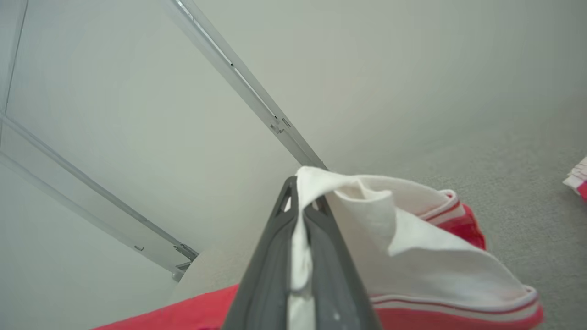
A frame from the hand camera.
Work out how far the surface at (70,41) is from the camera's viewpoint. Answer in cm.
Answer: 64.4
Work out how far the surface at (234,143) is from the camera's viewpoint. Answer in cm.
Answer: 78.8
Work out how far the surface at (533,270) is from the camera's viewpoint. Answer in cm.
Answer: 20.6
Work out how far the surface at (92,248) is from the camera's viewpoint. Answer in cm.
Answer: 87.7
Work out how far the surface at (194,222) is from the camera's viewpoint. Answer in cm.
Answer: 112.2
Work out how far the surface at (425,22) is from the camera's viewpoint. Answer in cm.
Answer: 49.6
